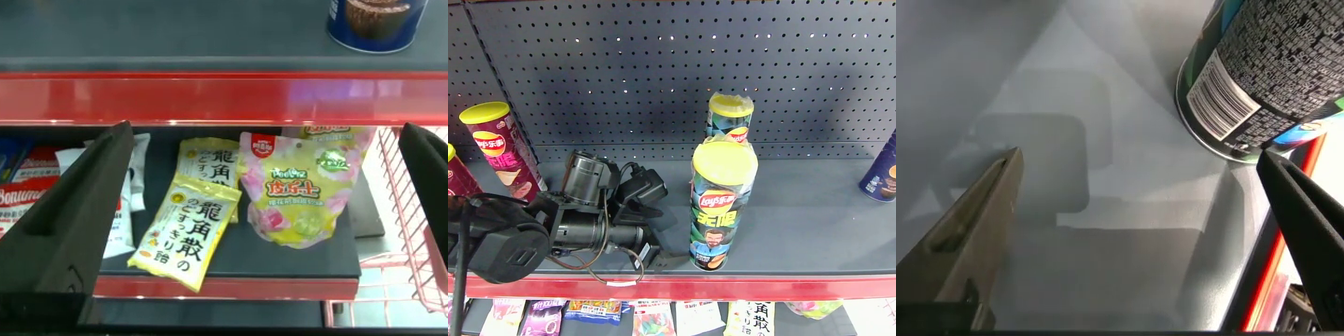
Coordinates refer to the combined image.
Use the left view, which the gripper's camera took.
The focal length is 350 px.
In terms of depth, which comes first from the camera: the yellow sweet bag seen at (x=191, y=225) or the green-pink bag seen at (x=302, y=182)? The closer one is the green-pink bag.
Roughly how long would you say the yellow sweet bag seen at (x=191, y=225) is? Maybe 180 millimetres.
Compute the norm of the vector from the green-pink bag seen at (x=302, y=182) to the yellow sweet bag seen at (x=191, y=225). Estimated: 216 millimetres.
